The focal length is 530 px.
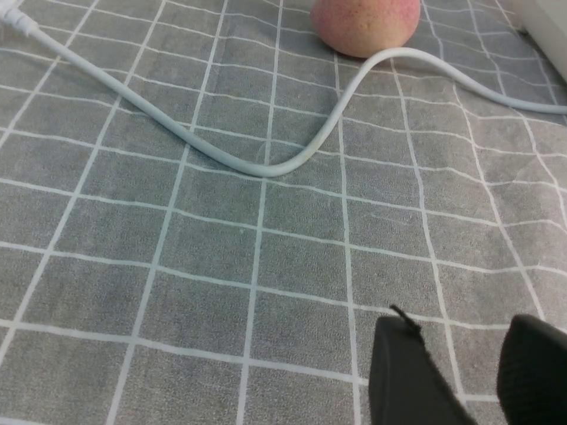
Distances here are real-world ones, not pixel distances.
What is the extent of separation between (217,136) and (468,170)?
16.5 cm

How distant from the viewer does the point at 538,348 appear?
106 millimetres

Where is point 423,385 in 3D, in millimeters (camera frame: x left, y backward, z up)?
(-22, -85, -27)

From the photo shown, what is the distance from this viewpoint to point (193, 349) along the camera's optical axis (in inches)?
8.66

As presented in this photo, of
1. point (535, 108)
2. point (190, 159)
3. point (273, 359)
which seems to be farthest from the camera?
point (535, 108)

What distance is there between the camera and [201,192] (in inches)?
11.22

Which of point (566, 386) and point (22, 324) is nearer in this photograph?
point (566, 386)

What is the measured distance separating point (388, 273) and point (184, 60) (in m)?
0.21

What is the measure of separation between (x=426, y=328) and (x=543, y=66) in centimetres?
34.7

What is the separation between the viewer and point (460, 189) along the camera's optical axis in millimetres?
342

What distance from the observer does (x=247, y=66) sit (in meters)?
0.39

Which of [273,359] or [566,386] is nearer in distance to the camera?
[566,386]

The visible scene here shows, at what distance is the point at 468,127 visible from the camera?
394 millimetres

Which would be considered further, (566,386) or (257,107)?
(257,107)

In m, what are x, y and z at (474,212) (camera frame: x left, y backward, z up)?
(-0.114, -0.329, 0.000)

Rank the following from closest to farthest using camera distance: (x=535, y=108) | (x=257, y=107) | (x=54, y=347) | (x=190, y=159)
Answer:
(x=54, y=347)
(x=190, y=159)
(x=257, y=107)
(x=535, y=108)

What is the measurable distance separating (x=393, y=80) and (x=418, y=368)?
0.36 metres

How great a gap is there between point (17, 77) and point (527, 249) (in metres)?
0.31

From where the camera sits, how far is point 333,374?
0.751 ft

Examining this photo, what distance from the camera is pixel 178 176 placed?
0.29 m

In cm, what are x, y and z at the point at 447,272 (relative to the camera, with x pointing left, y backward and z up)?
(-8.7, -28.9, -3.2)

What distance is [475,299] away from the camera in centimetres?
28.0

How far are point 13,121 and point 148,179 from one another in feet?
0.27
